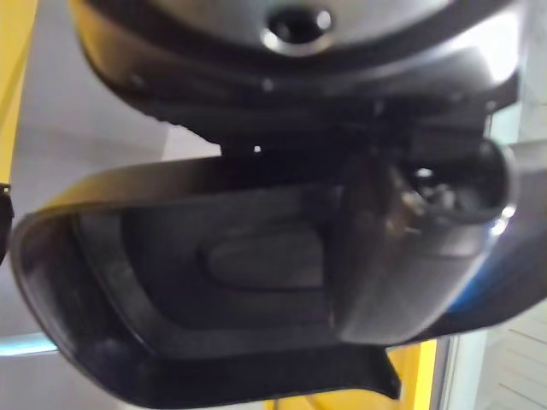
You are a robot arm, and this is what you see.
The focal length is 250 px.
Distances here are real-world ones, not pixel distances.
Question: Find the distance between the point at column 105, row 272 and the point at column 478, row 74.
Answer: approx. 5.5 inches

Question: Determine whether the point at column 105, row 272 or the point at column 174, row 181 is closer to the camera.
Answer: the point at column 174, row 181

Question: Which is the closer of the two, the point at column 522, row 278 or the point at column 478, row 74?
Answer: the point at column 478, row 74

Question: What's the z-distance of the point at column 302, row 297 from the camera?
Answer: approx. 5.0 inches

Question: The point at column 227, row 352: less than 3 inches from camera?
Answer: no

